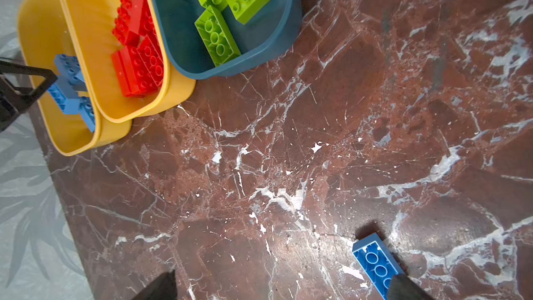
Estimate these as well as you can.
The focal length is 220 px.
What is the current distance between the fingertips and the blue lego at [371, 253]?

197 millimeters

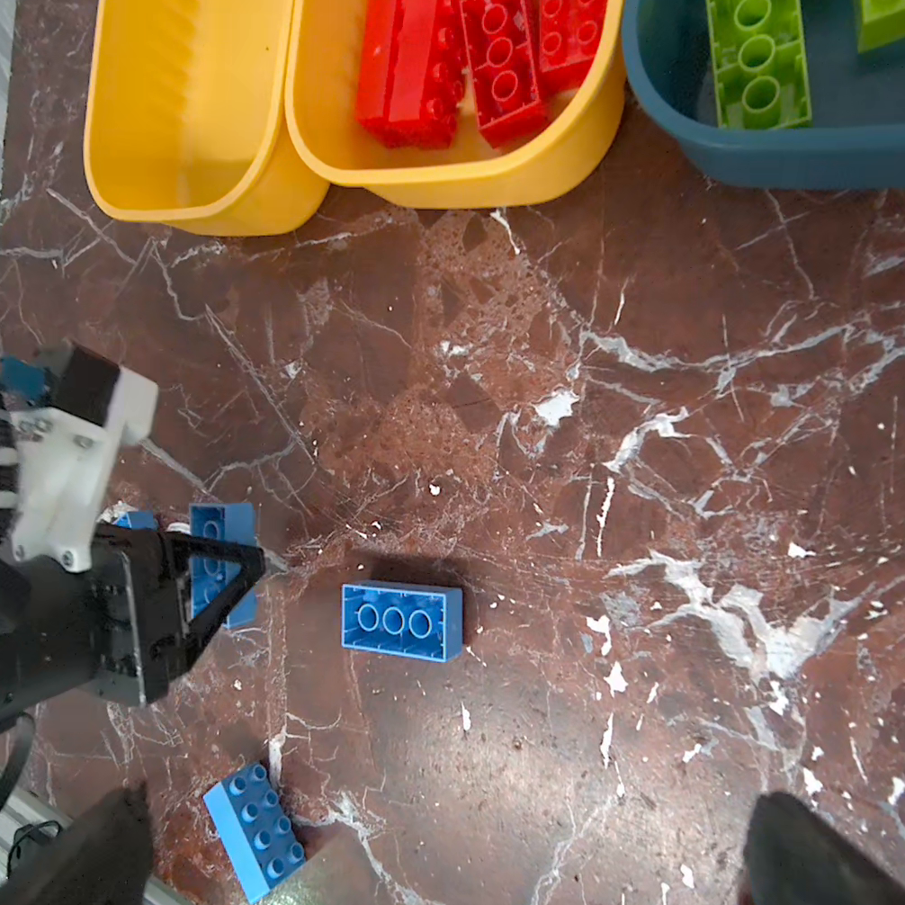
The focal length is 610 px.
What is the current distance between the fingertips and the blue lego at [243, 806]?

317 millimeters

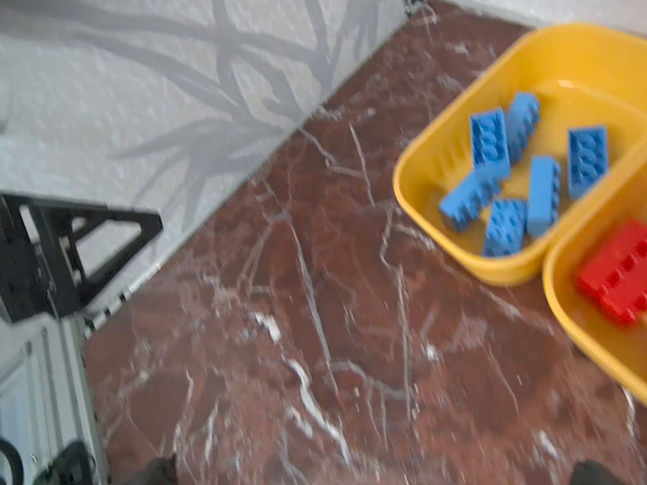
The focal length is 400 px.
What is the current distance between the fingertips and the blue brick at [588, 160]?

365 millimeters

